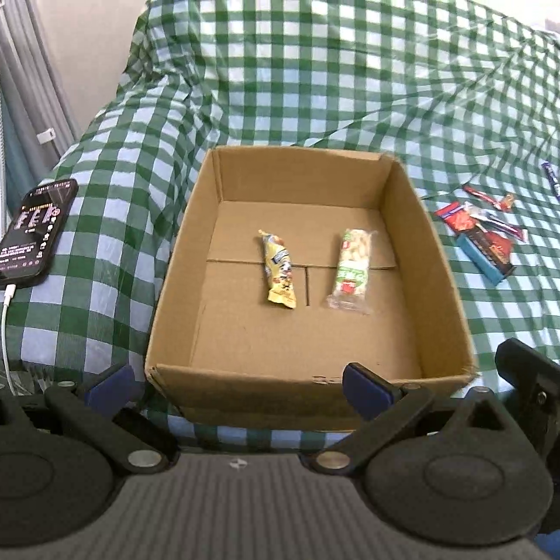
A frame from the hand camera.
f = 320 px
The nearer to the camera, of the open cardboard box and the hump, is the open cardboard box.
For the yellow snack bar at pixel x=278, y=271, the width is 1.3 inches.
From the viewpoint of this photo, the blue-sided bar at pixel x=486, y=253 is 15.7 inches away.
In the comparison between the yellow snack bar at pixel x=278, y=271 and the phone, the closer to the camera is the phone.
